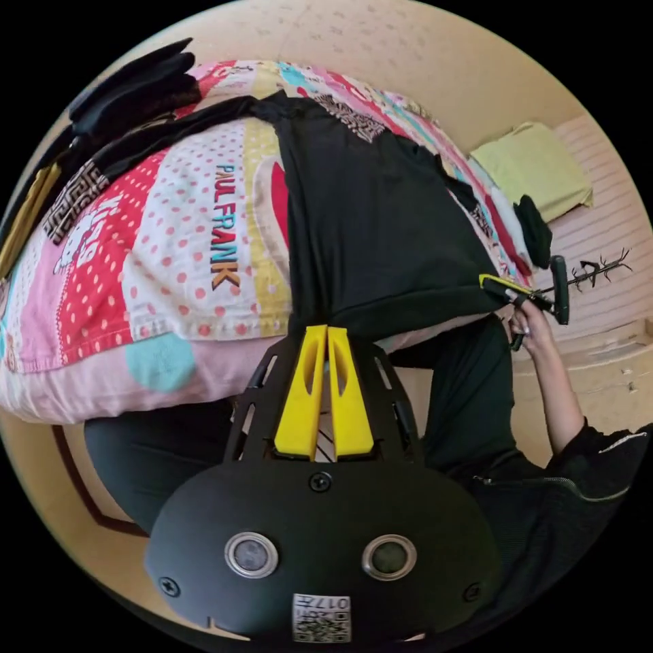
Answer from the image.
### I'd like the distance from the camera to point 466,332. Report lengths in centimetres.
42.2

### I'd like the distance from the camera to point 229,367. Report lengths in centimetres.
14.6

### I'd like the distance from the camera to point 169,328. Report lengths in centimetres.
11.5

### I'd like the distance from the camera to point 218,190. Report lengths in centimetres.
15.1

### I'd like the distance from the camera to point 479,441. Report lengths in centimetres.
27.7

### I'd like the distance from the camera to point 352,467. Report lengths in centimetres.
5.0

